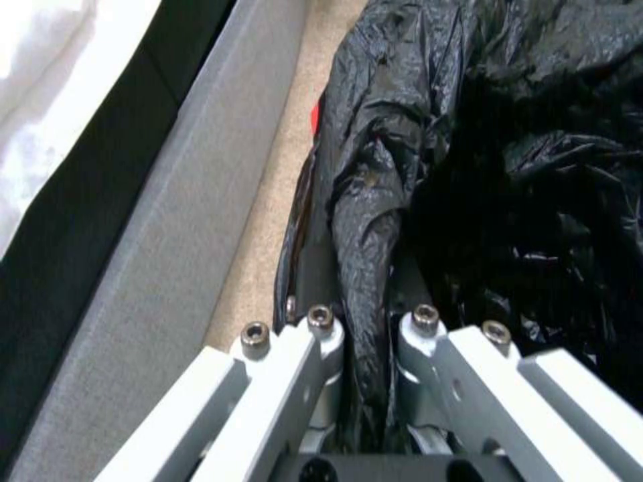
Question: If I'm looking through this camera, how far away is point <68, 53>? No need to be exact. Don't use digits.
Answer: Eleven inches

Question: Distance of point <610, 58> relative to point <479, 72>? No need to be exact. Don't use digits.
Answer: Two inches

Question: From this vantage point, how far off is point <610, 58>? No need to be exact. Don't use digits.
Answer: Five inches

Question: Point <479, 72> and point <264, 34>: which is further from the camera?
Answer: Point <264, 34>

